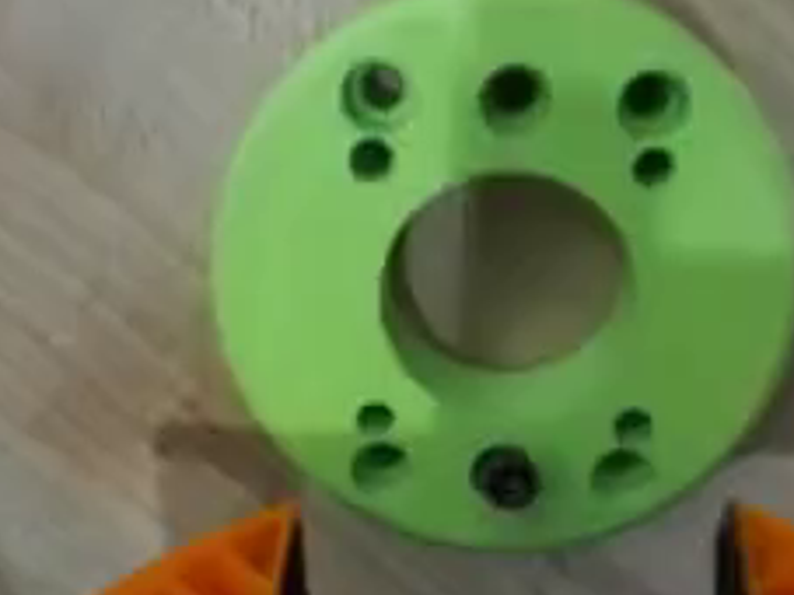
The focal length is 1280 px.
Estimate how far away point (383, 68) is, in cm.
18.3
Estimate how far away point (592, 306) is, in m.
0.206
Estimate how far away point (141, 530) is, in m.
0.231
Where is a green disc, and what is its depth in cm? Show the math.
Pixel: (512, 71)
Edge pixels: (303, 56), (714, 467)
Span in pixels = √((714 - 303)² + (467 - 56)²) = 581 px
Actual span ≈ 8.6 cm
Distance from the camera = focal length · actual span / span in pixels = 1280 · 8.6 / 581 = 18.9 cm
